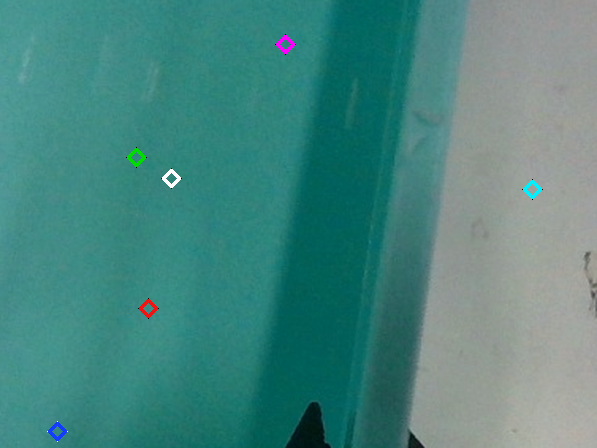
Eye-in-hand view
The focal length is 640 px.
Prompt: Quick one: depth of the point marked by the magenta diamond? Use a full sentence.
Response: The point marked by the magenta diamond has a depth from the camera of 169 millimeters.

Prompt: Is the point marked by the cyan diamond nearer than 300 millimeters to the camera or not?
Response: Yes

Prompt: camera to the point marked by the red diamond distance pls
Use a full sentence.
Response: From the viewpoint of this photo, the point marked by the red diamond is 154 millimeters away.

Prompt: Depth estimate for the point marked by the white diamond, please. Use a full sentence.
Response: The point marked by the white diamond lies at roughly 163 millimeters from the camera.

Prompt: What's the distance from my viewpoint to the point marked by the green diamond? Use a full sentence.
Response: The z-distance from the camera to the point marked by the green diamond is 165 millimeters.

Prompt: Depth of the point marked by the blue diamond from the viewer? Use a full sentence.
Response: Relative to the camera, the point marked by the blue diamond sits at a depth of 148 millimeters.

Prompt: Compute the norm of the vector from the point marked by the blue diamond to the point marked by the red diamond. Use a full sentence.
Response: In the real scene, the point marked by the blue diamond and the point marked by the red diamond are separated by 35 millimeters, point to point.

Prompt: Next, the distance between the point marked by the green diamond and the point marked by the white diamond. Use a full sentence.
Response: The segment joining the point marked by the green diamond and the point marked by the white diamond has a length of 11 millimeters.

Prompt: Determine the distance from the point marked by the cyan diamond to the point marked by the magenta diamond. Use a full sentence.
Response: Going straight from the point marked by the cyan diamond to the point marked by the magenta diamond covers 74 millimeters.

